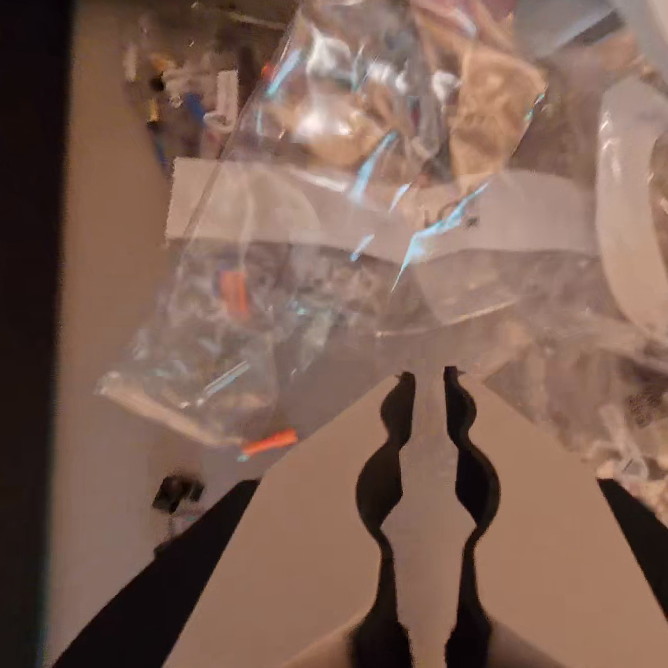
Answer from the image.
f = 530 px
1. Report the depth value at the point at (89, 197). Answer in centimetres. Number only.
29.8
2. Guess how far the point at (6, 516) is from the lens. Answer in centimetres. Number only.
22.5
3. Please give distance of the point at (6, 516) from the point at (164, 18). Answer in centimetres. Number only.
25.8
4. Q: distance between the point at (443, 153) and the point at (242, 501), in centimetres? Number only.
17.1
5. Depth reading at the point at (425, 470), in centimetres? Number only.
23.4
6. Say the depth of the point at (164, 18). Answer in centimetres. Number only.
33.2
